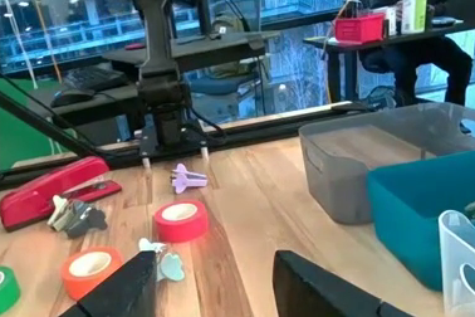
Query: If the orange tape were moved to the opposite side of the gripper, would it then be to the right of the gripper from the camera's view?
Result: yes
Query: Suppose two grippers wait at opposite side edges of the image. Which one, left or right, has the longer reach to the orange tape?
Result: right
